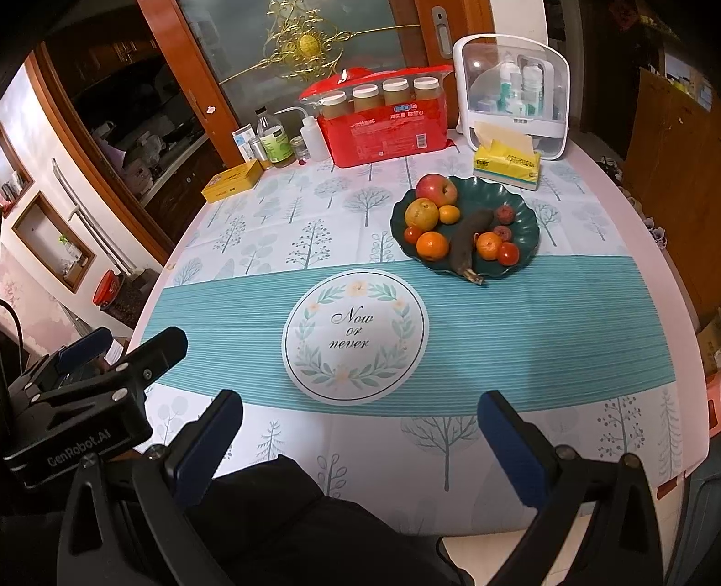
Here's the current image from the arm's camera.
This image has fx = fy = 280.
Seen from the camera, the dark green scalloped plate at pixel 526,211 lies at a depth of 15.4 inches.
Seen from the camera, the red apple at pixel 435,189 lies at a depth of 16.5 inches.
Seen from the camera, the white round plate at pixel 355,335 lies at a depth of 14.4 inches.
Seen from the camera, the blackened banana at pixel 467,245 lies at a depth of 14.3 inches.
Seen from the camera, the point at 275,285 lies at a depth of 18.0 inches.
